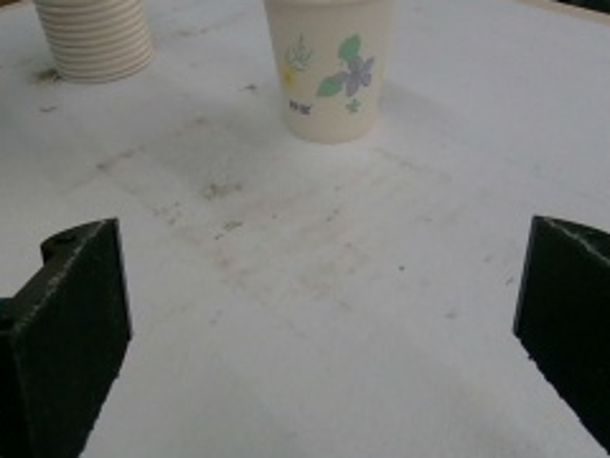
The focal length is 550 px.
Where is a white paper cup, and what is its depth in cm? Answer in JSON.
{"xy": [329, 11], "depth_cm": 25.7}
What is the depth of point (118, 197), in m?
0.29
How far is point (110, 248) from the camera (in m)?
0.11
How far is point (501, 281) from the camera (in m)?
0.23
